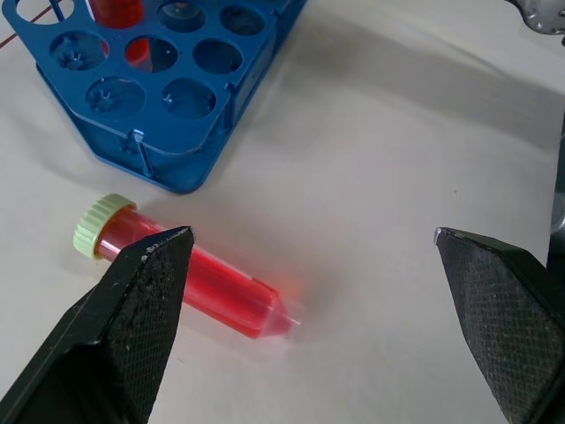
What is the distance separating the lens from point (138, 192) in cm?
20.2

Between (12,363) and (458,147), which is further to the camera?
(458,147)

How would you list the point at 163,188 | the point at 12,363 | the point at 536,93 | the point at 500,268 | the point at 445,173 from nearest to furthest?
1. the point at 500,268
2. the point at 12,363
3. the point at 163,188
4. the point at 445,173
5. the point at 536,93

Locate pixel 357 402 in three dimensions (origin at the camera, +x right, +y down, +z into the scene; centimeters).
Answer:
(3.9, 9.7, 17.8)

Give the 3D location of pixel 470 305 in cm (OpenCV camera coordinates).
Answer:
(4.6, 2.2, 8.4)

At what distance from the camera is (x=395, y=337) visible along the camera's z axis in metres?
0.194

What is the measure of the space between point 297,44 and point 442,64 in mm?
126

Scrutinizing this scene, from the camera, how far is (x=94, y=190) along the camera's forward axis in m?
0.198

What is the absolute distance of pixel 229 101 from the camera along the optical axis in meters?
0.189

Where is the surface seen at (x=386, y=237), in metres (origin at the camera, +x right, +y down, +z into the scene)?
(0.065, 0.015, 0.218)

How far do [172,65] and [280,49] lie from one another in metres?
0.109

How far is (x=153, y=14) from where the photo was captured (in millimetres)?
196

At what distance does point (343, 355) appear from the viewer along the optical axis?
186 mm

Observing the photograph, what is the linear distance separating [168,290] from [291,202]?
0.141 meters

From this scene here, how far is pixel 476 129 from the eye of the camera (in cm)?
27.1

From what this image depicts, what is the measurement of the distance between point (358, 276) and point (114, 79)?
17.1cm

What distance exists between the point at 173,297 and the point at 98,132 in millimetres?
162

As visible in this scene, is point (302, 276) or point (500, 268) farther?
point (302, 276)

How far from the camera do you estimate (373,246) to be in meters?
0.214

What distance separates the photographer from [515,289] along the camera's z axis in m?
0.066

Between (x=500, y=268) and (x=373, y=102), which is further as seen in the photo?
(x=373, y=102)

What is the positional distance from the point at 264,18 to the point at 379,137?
0.361 feet

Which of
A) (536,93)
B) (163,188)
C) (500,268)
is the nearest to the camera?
(500,268)
